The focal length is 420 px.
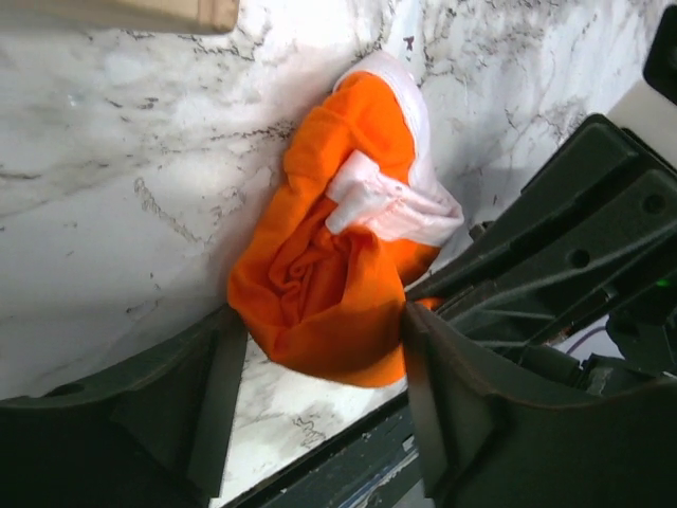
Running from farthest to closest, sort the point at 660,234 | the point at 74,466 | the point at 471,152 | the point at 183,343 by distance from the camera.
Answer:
the point at 471,152
the point at 660,234
the point at 183,343
the point at 74,466

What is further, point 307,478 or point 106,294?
point 307,478

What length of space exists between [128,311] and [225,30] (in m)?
0.090

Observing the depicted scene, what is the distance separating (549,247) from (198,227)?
139mm

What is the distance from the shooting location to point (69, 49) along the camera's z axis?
0.294 feet

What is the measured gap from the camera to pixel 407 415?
324 millimetres

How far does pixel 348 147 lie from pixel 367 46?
1.85 inches

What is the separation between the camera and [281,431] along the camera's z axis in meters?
0.205

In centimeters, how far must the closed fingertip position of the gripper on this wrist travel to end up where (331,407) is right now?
10.5

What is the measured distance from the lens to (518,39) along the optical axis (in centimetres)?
23.1

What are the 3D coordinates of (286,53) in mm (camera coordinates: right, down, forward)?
(-17, -64, 129)

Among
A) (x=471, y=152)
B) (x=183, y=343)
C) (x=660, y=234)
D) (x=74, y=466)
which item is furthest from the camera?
(x=471, y=152)

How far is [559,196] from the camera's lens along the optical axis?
177 mm

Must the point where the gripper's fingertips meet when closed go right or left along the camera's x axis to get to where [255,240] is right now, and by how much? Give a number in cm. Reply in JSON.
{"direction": "left", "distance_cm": 2.2}

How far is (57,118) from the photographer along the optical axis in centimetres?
9.3

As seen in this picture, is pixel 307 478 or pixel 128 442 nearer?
pixel 128 442

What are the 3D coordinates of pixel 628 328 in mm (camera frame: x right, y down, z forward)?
(185, 45, 264)

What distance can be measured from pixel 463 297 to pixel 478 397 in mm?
115

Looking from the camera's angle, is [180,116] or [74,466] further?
[180,116]

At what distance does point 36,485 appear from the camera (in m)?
0.053

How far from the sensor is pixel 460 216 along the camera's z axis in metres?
0.197

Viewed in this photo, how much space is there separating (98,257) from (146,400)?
0.053m

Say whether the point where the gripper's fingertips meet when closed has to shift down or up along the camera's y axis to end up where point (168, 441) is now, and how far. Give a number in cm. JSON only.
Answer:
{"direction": "down", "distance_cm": 1.8}

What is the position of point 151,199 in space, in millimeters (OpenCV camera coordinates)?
(-53, -17, 115)

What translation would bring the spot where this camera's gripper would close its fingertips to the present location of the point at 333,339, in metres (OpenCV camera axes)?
(0.004, 0.008, -0.012)

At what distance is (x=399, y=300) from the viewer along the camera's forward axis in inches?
5.82

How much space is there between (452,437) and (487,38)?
0.649ft
